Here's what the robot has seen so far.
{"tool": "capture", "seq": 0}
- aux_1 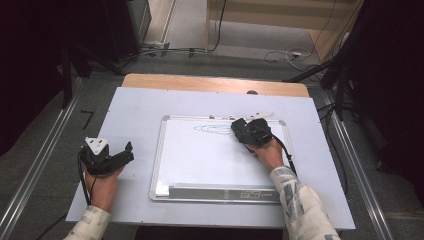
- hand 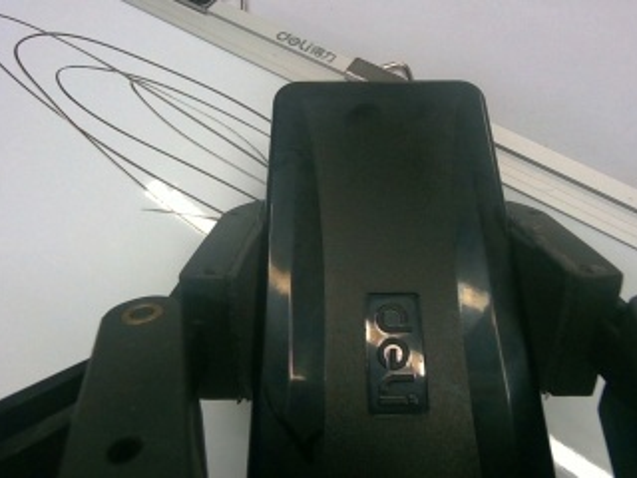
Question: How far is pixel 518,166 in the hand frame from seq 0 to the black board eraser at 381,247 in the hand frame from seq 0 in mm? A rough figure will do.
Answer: 63 mm

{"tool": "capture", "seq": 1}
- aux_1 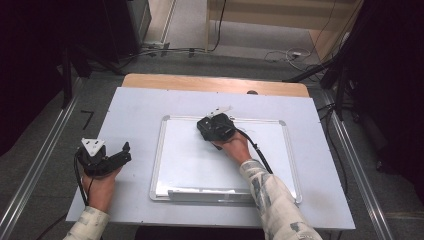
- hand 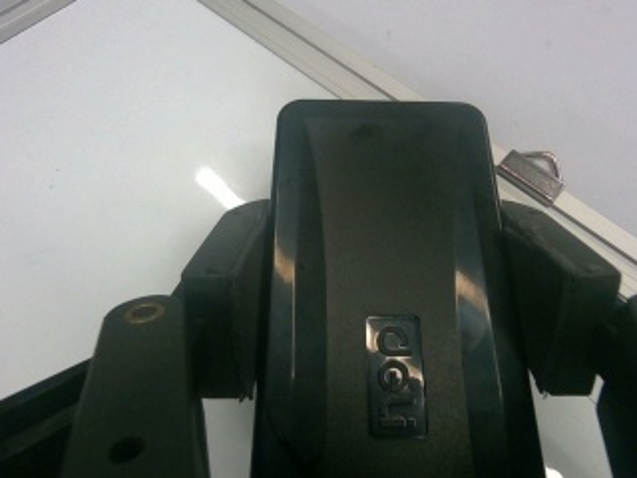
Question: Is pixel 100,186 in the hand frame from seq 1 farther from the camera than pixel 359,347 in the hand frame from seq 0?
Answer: yes

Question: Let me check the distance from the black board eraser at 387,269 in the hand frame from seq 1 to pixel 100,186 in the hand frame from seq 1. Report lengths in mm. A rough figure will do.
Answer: 87 mm

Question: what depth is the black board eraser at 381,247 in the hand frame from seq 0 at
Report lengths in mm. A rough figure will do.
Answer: 84 mm

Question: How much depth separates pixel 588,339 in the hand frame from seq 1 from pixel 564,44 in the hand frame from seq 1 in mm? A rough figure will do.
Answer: 84 mm

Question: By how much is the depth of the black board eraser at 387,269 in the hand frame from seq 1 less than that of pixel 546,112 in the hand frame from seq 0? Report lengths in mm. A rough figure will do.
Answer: 59 mm

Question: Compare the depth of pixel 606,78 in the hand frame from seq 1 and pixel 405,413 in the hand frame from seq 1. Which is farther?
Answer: pixel 606,78 in the hand frame from seq 1

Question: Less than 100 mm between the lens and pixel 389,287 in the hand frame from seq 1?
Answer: yes

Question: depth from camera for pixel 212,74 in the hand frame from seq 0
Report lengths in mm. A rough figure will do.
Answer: 142 mm

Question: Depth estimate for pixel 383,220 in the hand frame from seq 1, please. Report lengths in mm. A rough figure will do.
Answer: 86 mm

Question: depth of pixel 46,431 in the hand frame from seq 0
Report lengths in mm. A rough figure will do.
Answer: 64 mm

